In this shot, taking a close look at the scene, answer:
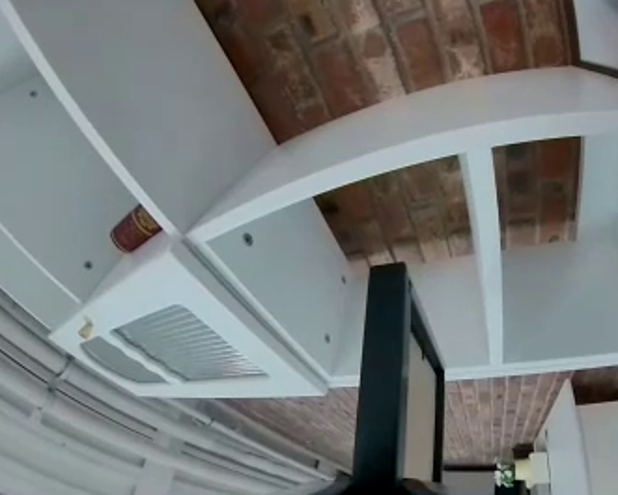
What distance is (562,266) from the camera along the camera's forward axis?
318 mm

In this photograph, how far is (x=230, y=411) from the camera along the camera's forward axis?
1.66 metres

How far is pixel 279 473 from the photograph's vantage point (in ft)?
5.54

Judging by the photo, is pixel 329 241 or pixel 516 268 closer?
pixel 516 268

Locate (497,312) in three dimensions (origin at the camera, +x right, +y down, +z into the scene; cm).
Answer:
(17.1, 5.1, 21.6)

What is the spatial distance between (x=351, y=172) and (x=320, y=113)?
0.32 m

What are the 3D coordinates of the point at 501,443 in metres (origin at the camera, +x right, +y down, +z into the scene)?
(1.101, 1.090, 1.100)

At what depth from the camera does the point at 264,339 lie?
325mm

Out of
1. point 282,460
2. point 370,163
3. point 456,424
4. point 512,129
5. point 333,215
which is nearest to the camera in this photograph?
point 512,129

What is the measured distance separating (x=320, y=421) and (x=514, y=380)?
113.3cm

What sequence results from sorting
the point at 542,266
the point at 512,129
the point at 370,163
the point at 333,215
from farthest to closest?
the point at 333,215, the point at 542,266, the point at 370,163, the point at 512,129

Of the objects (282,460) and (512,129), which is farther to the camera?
(282,460)

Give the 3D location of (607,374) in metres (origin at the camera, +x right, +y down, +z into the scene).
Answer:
(0.996, 0.352, 0.545)

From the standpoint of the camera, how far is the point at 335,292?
457 mm

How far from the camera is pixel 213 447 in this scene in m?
1.40

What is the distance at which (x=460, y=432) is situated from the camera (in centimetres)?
111.1

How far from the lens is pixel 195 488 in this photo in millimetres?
1470

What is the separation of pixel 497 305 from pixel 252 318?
0.841ft

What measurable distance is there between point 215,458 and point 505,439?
190.8 cm

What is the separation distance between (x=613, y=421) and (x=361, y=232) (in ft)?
3.02

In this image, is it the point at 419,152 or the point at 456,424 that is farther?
the point at 456,424

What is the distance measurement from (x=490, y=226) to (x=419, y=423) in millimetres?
144

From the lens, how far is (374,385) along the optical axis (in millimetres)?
97
